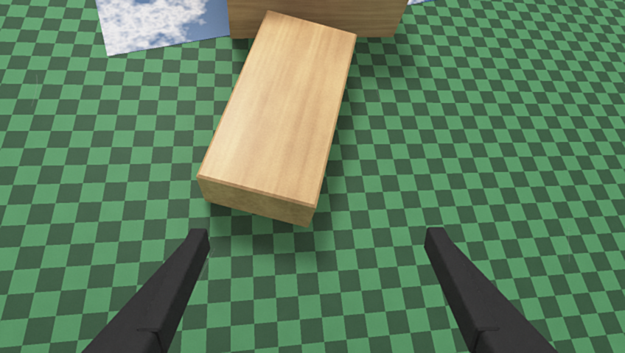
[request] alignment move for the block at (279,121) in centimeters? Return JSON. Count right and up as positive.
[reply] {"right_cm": -1.8, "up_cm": 1.5}
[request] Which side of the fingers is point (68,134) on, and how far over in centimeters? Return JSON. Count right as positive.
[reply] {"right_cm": -13.0}
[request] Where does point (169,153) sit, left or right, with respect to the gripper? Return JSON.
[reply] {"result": "left"}
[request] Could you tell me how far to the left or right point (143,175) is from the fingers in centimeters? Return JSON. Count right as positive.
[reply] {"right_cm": -8.8}
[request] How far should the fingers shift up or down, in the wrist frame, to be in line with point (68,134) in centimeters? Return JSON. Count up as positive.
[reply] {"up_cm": 0.4}
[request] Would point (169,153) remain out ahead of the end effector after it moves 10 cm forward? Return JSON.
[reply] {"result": false}
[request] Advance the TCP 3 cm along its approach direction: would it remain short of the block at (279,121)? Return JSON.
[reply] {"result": true}
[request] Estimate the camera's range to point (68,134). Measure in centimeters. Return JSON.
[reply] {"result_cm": 18.3}
